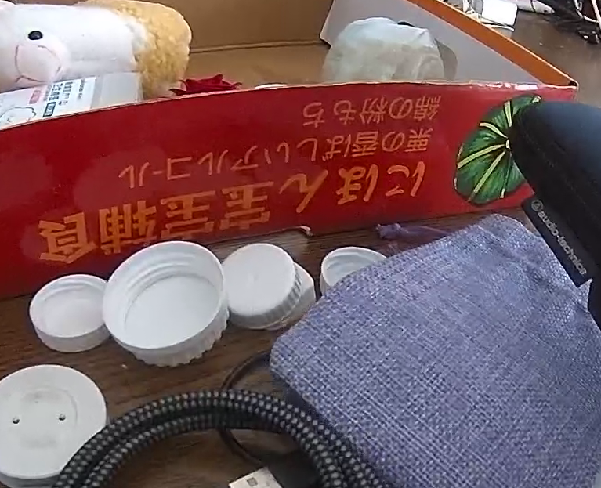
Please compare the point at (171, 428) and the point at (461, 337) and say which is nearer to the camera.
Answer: point at (171, 428)
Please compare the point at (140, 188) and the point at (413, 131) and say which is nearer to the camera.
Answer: point at (140, 188)
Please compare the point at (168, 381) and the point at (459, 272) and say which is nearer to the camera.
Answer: point at (168, 381)
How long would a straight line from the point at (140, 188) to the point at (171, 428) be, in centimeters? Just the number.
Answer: 8.3
